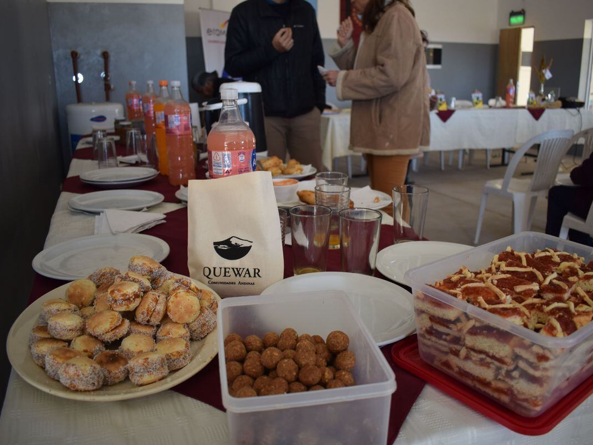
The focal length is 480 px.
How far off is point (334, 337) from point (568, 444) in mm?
362

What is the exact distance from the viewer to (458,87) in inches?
371

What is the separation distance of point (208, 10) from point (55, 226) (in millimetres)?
6229

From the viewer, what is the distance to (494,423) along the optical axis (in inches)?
23.8

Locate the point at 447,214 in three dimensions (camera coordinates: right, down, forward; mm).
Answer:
(1403, -70, 4429)

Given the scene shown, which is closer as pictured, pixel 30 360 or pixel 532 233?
pixel 30 360

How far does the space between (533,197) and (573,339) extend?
3.09 meters

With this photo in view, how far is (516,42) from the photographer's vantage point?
900 cm

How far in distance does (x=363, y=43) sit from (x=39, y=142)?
2154mm

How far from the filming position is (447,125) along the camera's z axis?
5482mm

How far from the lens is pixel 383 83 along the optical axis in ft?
7.32

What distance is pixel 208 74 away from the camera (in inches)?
142

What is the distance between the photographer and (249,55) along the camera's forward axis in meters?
2.74

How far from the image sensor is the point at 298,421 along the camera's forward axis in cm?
51

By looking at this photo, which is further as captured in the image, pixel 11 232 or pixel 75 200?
pixel 11 232

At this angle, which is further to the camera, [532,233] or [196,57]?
[196,57]

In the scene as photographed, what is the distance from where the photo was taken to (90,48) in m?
4.09

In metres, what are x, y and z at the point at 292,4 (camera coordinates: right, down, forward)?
(-0.02, -1.30, 2.87)

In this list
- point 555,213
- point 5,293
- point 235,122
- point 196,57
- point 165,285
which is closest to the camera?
point 165,285

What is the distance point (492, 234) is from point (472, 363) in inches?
137

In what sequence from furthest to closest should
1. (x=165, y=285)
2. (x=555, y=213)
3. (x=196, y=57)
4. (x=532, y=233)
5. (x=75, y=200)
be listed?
(x=196, y=57) > (x=555, y=213) > (x=75, y=200) > (x=532, y=233) > (x=165, y=285)

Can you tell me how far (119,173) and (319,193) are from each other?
3.64 feet

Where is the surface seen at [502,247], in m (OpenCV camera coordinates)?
(0.39, 0.05, 0.91)
